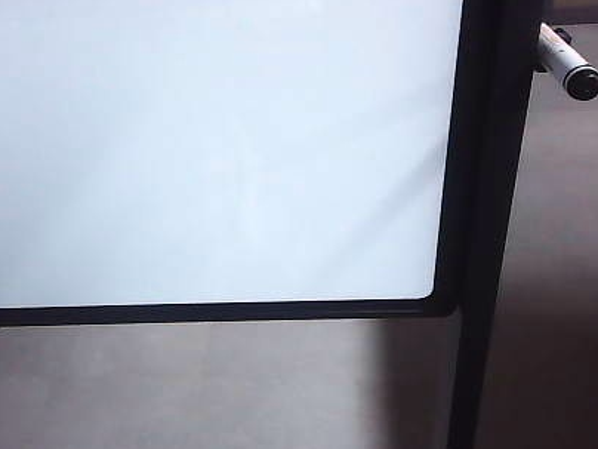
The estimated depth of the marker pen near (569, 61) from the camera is 0.36 metres.
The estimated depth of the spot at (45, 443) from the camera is 1.23 metres.
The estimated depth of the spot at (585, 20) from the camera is 3.20 metres.
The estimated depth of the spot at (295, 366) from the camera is 1.39 metres.
